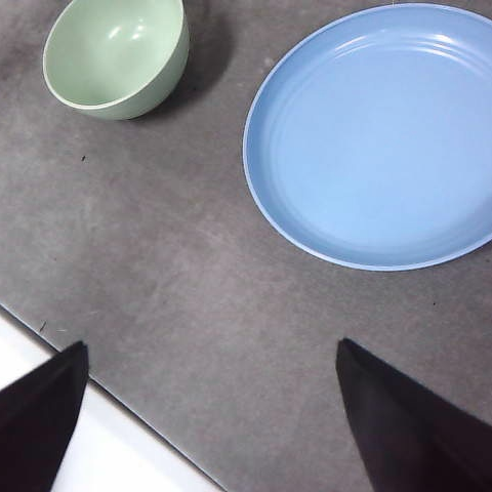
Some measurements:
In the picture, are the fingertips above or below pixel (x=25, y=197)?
The fingertips appear below pixel (x=25, y=197) in the picture.

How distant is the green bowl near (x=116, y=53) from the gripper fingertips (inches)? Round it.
Something like 16 inches.

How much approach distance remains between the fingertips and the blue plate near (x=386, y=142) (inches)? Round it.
9 inches ahead.

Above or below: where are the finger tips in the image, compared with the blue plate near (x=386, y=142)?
In the image, the finger tips are below the blue plate near (x=386, y=142).

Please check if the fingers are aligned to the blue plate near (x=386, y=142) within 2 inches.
nope

